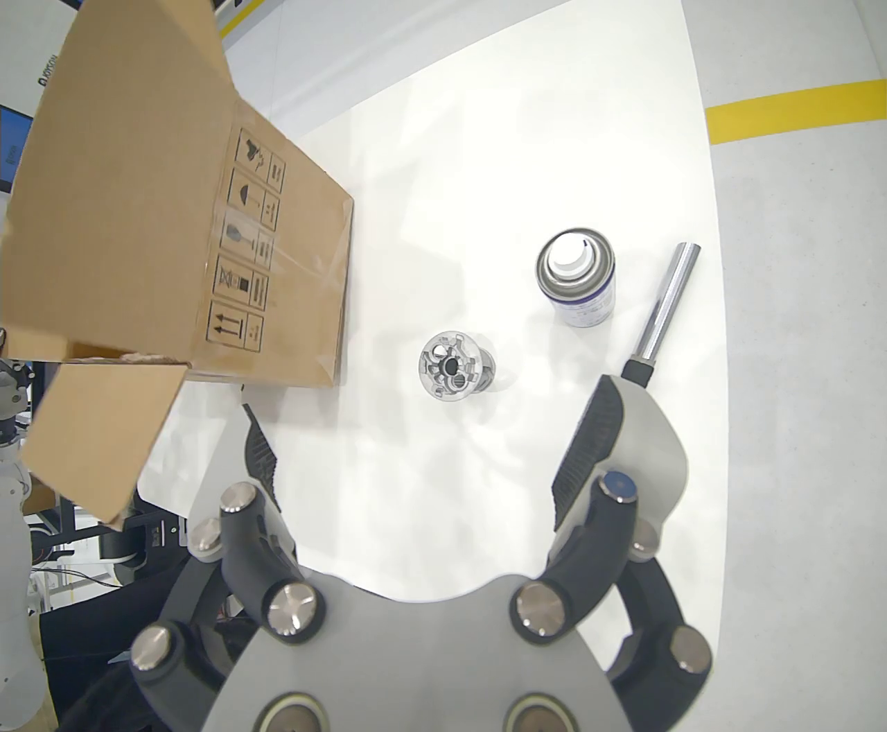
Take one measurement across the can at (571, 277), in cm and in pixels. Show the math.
Real size ≈ 4.4 cm
Edge pixels: (536, 277), (615, 277)
Size in pixels = 615 − 536 = 79 px
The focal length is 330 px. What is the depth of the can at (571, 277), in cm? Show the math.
Depth = focal length × real size / size in pixels = 330 × 4.4 / 79 = 18.4 cm
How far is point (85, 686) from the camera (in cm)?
60.7
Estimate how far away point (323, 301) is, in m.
0.380
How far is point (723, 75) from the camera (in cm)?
71.1
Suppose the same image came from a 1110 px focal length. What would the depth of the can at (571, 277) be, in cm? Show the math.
Depth = focal length × real size / size in pixels = 1110 × 4.4 / 79 = 61.8 cm
